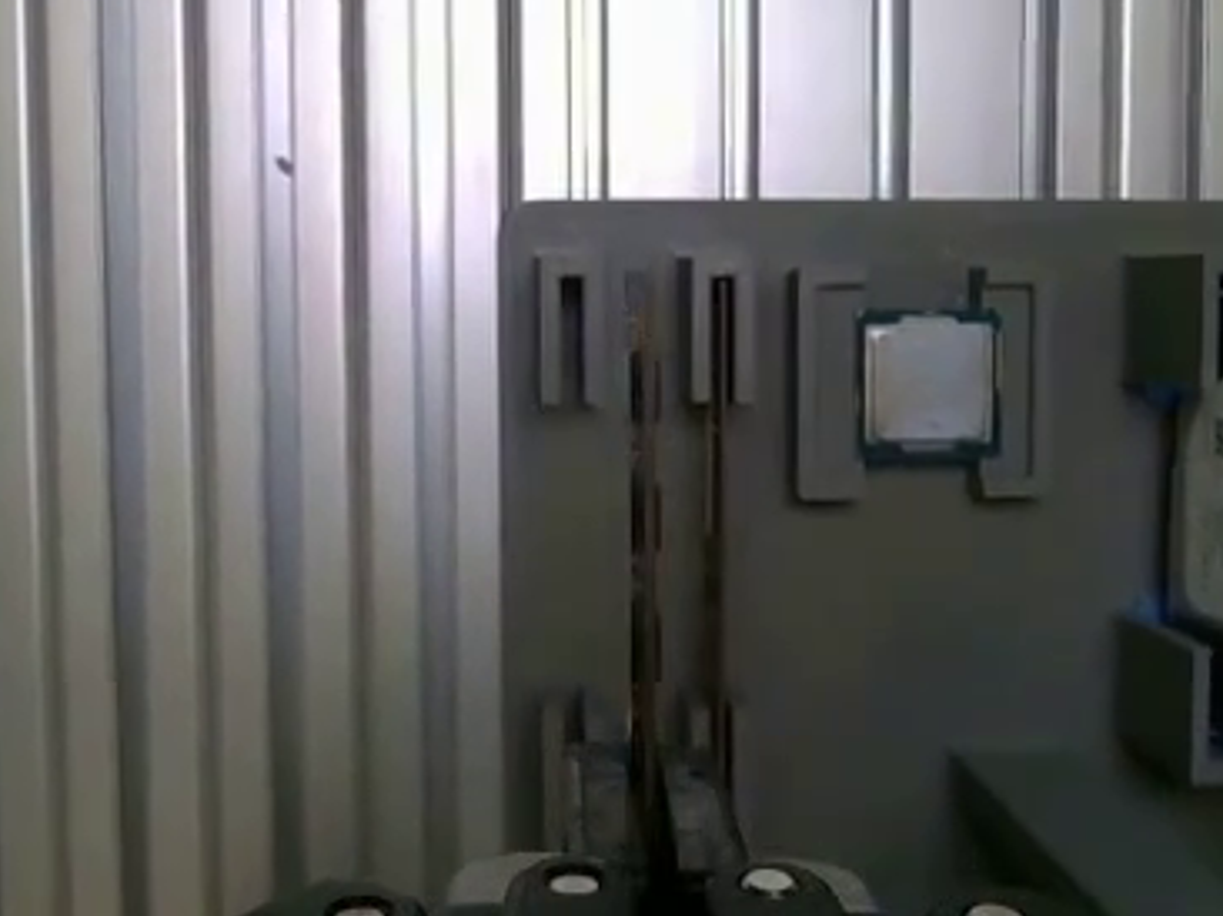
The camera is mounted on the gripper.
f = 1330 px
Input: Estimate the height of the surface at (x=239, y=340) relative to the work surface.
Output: 0 centimeters
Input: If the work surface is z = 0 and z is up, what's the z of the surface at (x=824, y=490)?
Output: 2 centimeters
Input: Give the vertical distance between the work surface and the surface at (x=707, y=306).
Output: 3 centimeters
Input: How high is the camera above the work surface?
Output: 34 centimeters
